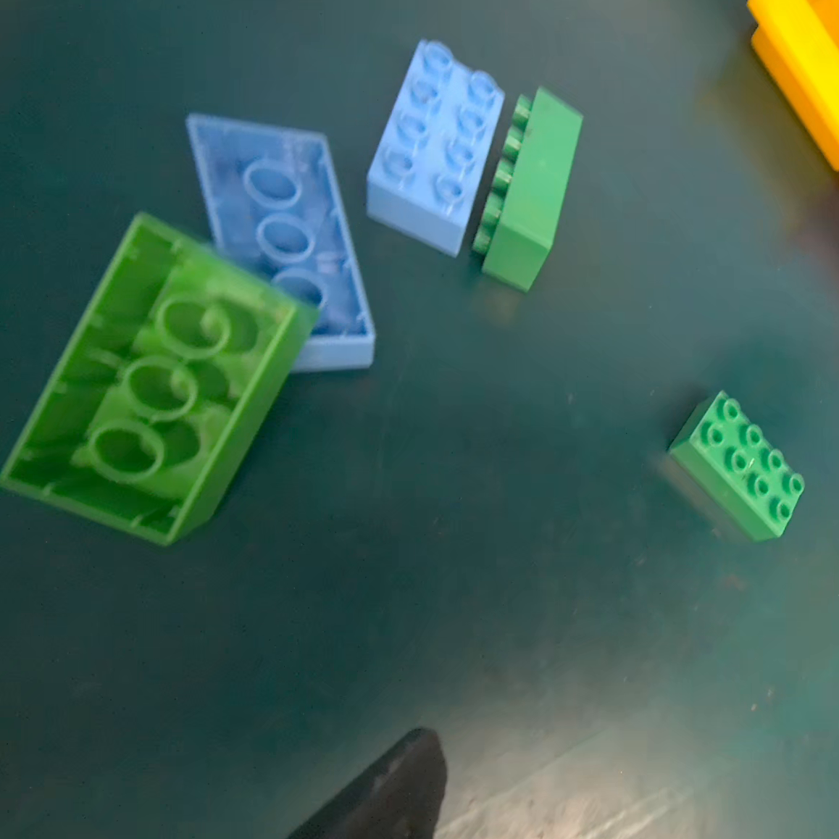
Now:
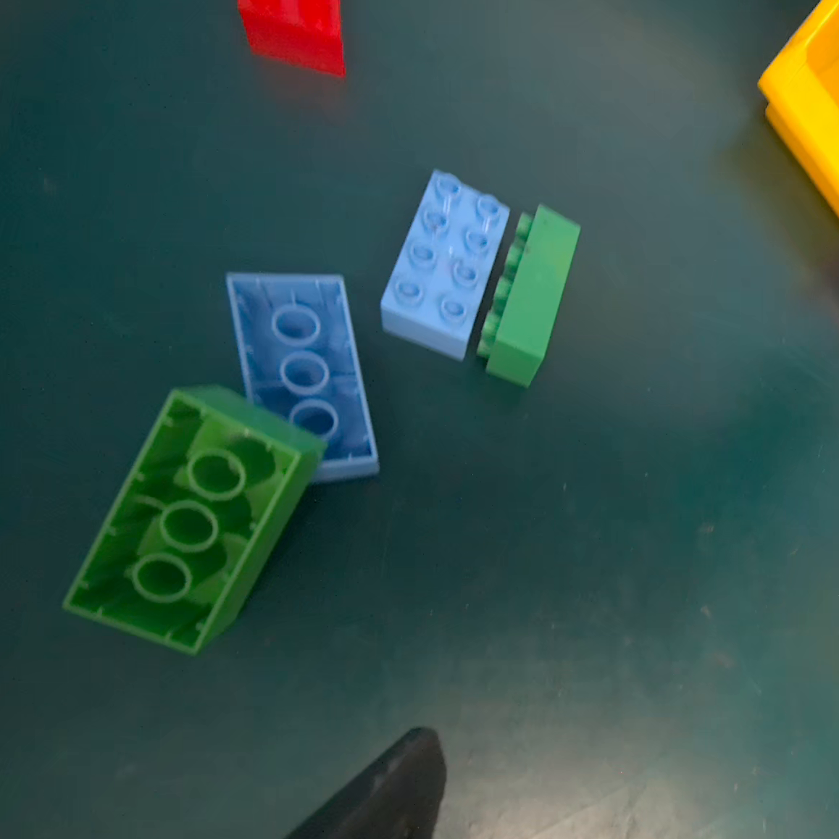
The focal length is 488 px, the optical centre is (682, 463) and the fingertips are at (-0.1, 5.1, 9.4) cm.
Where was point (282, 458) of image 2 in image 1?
[267, 321]
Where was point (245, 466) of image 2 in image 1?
[227, 319]
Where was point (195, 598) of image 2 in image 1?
[164, 485]
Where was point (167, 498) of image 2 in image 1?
[130, 356]
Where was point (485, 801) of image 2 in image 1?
[504, 723]
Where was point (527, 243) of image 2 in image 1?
[527, 126]
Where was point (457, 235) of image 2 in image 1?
[450, 111]
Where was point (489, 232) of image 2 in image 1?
[484, 113]
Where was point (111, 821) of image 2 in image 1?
[68, 744]
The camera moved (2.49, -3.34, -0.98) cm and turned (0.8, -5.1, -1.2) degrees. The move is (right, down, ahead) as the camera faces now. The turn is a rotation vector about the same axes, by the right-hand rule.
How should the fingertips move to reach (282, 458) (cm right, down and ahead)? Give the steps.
Same point in image 1: (267, 321)
Lens distortion: small
Without the rotation = (267, 321) rotated by (-0.8, 5.1, 1.2) degrees = (341, 330)
Parallax in y = 330 - 458 = -128 px
Pixels from centre = 330 - 463 = -133 px
Depth = (focal length * move down - pixels from centre * move ahead) / parallax = (488 * (-3.34) - (-133) * (-0.98)) / (-128) = (-1629.92 - 130.34) / (-128) = -1760.26 / (-128) = 13.8 cm
Right of the camera = (x - centre x) * depth / focal length = (282 - 682) * 13.8 / 488 = -11.3 cm
Down from the camera = (y - centre y) * depth / focal length = (458 - 463) * 13.8 / 488 = -0.1 cm
Offset = (right, down, depth) - fingertips = (-11.3, -0.1, 13.8) - (-0.1, 5.1, 9.4) = (-11.2, -5.2, 4.4) cm
Between the fingers? no
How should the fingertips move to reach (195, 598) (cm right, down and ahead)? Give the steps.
Same point in image 1: (164, 485)
Lens distortion: small
Without the rotation = (164, 485) rotated by (-0.8, 5.1, 1.2) degrees = (248, 480)
Parallax in y = 480 - 598 = -118 px
Pixels from centre = 480 - 463 = 17 px
Depth = (focal length * move down - pixels from centre * move ahead) / parallax = (488 * (-3.34) - 17 * (-0.98)) / (-118) = (-1629.92 - (-16.66)) / (-118) = -1613.26 / (-118) = 13.7 cm
Right of the camera ~ -13.7 cm
Down from the camera ~ 3.4 cm
Offset = (right, down, depth) - fingertips = (-13.7, 3.4, 13.7) - (-0.1, 5.1, 9.4) = (-13.6, -1.7, 4.3) cm
Between the fingers? no
